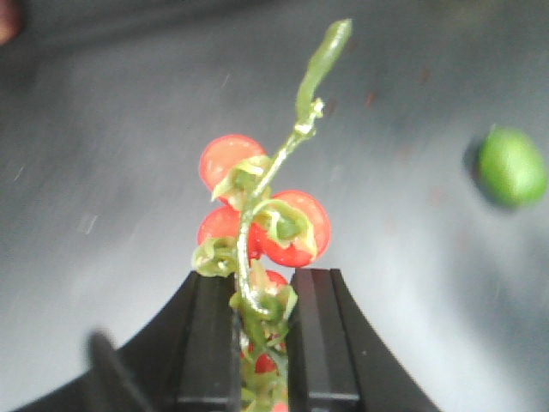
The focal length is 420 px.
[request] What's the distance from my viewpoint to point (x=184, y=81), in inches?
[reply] 20.3
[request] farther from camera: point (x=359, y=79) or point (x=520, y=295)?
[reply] point (x=359, y=79)
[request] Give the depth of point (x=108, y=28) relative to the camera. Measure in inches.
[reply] 21.6
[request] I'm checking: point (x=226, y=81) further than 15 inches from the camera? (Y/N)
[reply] Y.
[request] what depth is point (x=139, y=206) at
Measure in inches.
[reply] 18.1
